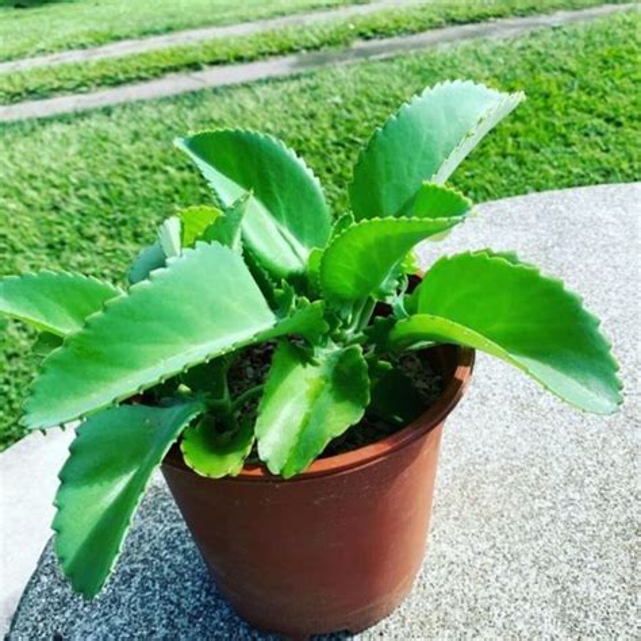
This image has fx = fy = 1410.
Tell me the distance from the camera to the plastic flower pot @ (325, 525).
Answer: 73.6 cm.
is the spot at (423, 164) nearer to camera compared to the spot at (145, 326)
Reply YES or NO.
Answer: NO.
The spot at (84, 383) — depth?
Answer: 59.8 cm.
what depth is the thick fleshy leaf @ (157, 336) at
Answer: 61.1 cm.
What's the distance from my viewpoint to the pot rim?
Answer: 70.2 cm.
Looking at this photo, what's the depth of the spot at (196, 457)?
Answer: 67.5 cm.
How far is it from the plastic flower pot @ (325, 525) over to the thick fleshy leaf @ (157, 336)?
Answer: 17.6 cm.
